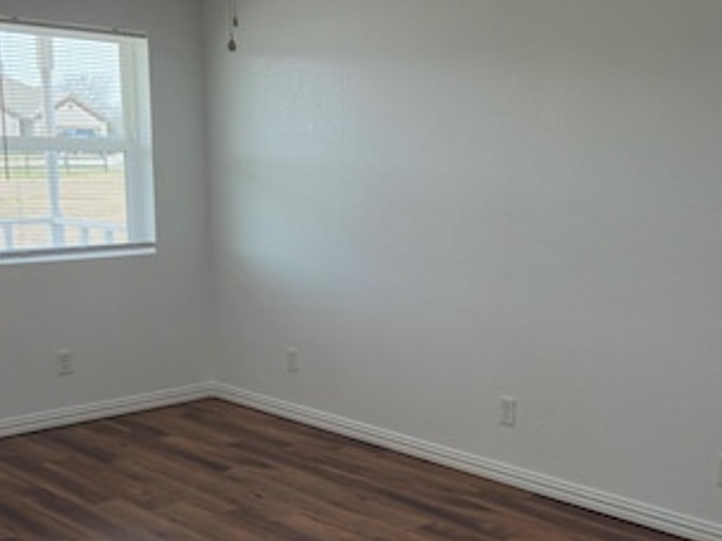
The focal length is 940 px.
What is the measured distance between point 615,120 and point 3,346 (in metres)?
3.22

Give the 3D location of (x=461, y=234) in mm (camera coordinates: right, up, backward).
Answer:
(462, 158, -4322)

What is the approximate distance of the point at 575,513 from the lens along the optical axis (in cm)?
384

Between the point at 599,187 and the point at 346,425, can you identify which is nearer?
the point at 599,187

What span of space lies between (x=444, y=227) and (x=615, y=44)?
114 centimetres

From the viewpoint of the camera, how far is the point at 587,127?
3.81 m

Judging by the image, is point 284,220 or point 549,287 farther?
point 284,220

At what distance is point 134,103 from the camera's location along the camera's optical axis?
5.41 m

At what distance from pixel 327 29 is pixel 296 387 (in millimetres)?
1894

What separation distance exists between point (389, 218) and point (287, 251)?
2.64ft

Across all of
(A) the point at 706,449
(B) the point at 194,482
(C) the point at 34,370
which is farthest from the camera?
(C) the point at 34,370

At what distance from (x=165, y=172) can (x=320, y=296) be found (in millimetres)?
1197

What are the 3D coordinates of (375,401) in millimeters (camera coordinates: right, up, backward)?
(77, -678, -4806)

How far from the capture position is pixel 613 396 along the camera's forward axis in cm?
380

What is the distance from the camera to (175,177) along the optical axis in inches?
218

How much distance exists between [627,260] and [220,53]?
9.19 ft

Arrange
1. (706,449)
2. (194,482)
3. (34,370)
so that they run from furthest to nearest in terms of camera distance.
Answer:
(34,370) > (194,482) > (706,449)

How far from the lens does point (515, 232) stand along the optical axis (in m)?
4.10

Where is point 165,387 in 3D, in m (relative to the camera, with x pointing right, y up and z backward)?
(-1.14, -0.69, -5.58)

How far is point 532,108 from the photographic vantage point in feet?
13.1

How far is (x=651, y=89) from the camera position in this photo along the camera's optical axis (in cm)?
360

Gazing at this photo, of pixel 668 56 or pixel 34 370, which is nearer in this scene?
pixel 668 56

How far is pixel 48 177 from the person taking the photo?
5.10 metres
